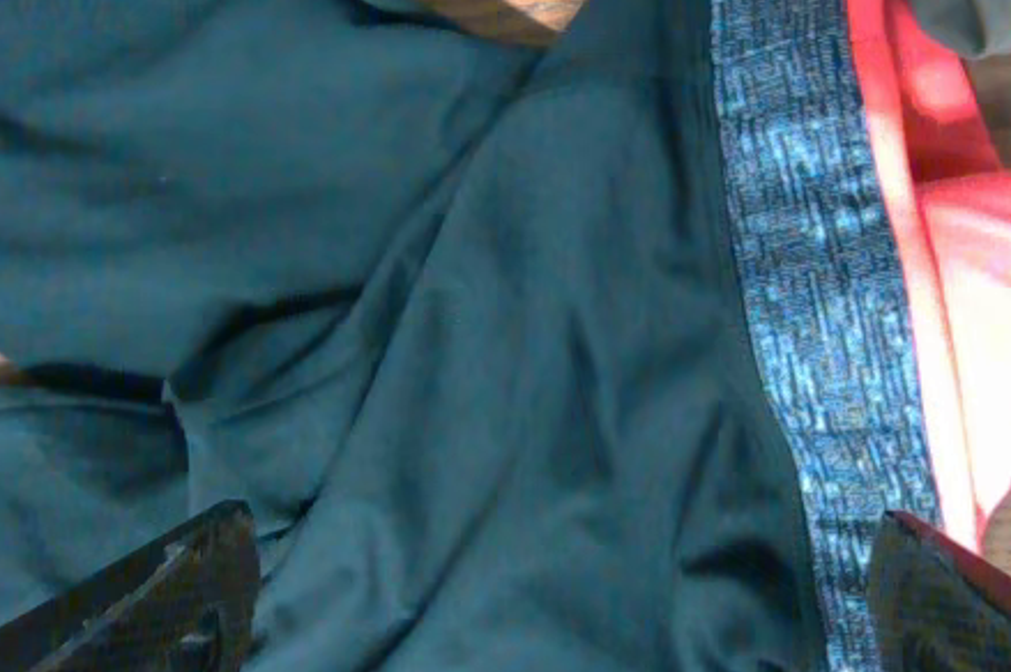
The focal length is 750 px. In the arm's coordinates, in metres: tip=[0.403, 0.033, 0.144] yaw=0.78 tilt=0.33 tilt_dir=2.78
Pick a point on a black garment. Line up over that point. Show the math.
Black garment: pixel (256, 196)
Where the gripper would land: (633, 340)
Offset right in the image ≈ -0.130 m
Offset up in the image ≈ 0.046 m
Image right, in the arm's axes = (cos(yaw), sin(yaw)) = (cos(0.78), sin(0.78)) = (0.711, 0.703)
Image up, in the arm's axes = (-sin(yaw), cos(yaw)) = (-0.703, 0.711)
Move = offset right * image right + offset up * image up = -0.130 * (0.711, 0.703) + 0.046 * (-0.703, 0.711) = (-0.125, -0.059) m
New position = tip + move = (0.403, 0.033) + (-0.125, -0.059) = (0.278, -0.026) m
Distance to move = sqrt((-0.125)^2 + (-0.059)^2) = 0.138 m
Lined up before moving (within 0.02 m)? 0.138 >= 0.02, so no
